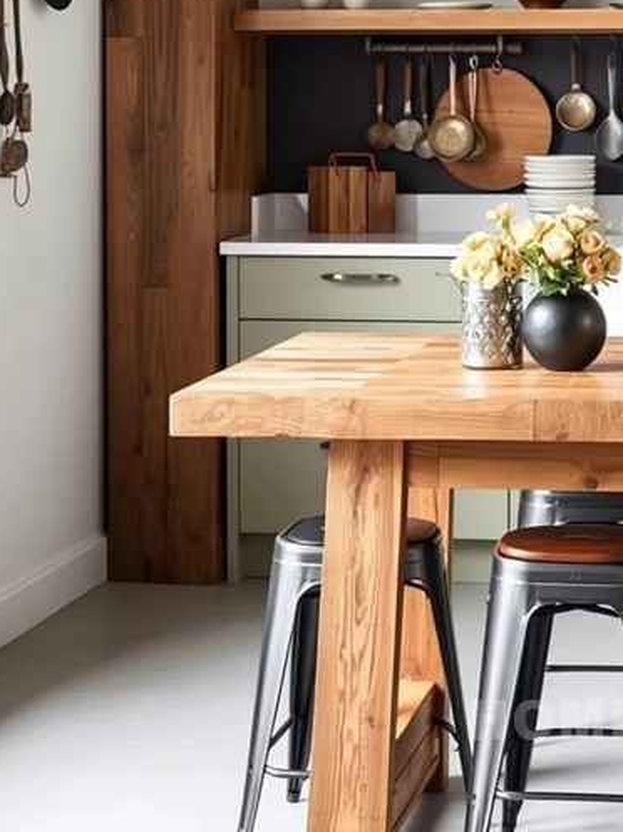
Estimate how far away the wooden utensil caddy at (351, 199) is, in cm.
553.1
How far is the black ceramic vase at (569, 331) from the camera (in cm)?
312.3
